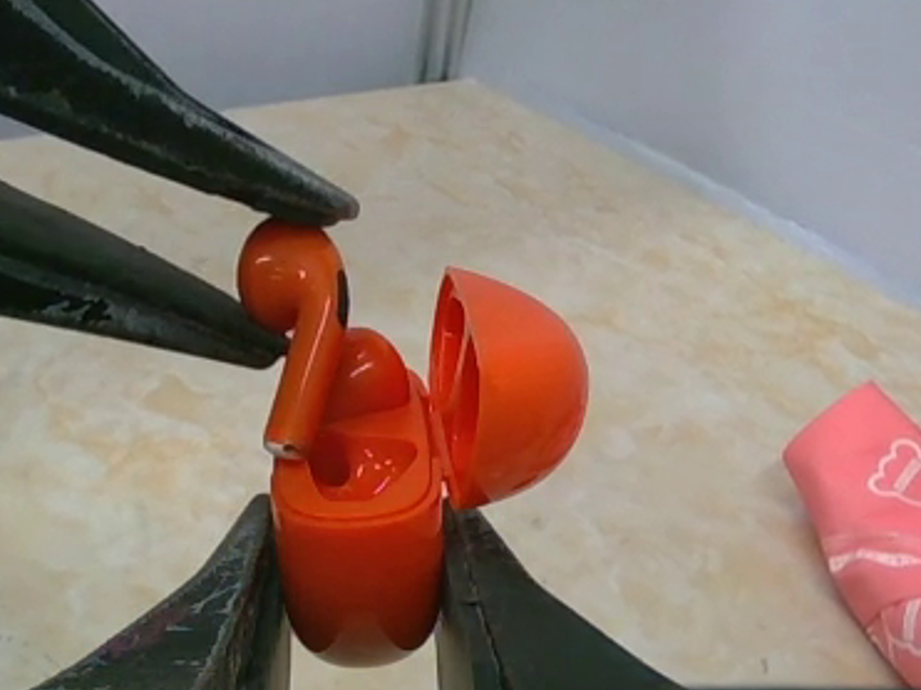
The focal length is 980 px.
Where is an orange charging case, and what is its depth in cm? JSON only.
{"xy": [495, 415], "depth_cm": 10.8}
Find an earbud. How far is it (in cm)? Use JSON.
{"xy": [291, 266], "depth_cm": 12.1}
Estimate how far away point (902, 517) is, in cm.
38.8
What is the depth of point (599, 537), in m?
0.414
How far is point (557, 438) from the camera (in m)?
0.115
